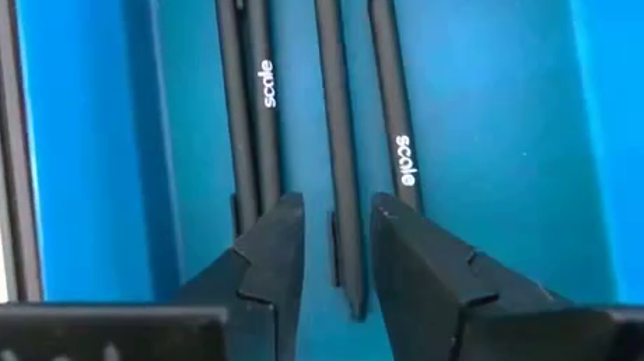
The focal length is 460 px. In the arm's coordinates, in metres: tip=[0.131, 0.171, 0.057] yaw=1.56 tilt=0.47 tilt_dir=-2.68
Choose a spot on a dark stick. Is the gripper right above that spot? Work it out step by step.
Dark stick: pixel (345, 217)
Going straight down, the gripper lands at: (361, 204)
Gap right in the picture ≈ -0.006 m
Gap up in the picture ≈ -0.005 m
Picture right, in the arm's axes = (cos(yaw), sin(yaw)) = (cos(1.56), sin(1.56)) = (0.011, 1.000)
Picture up, in the arm's axes = (-sin(yaw), cos(yaw)) = (-1.000, 0.011)
Move = gap right × picture right + gap up × picture up = -0.006 × (0.011, 1.000) + (-0.005) × (-1.000, 0.011) = (0.005, -0.006) m
New position = tip + move = (0.131, 0.171) + (0.005, -0.006) = (0.136, 0.165) m
Length of the move = √(0.005² + (-0.006)²) = 0.008 m
Lined up (within 0.02 m)? 0.008 < 0.02, so yes
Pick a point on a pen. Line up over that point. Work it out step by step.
Pen: pixel (240, 160)
Going straight down, the gripper lands at: (361, 204)
Gap right in the picture ≈ -0.048 m
Gap up in the picture ≈ 0.017 m
Picture right, in the arm's axes = (cos(yaw), sin(yaw)) = (cos(1.56), sin(1.56)) = (0.011, 1.000)
Picture up, in the arm's axes = (-sin(yaw), cos(yaw)) = (-1.000, 0.011)
Move = gap right × picture right + gap up × picture up = -0.048 × (0.011, 1.000) + 0.017 × (-1.000, 0.011) = (-0.018, -0.048) m
New position = tip + move = (0.131, 0.171) + (-0.018, -0.048) = (0.113, 0.123) m
Length of the move = √((-0.018)² + (-0.048)²) = 0.051 m
Lined up already (within 0.02 m)? 0.051 ≥ 0.02, so no
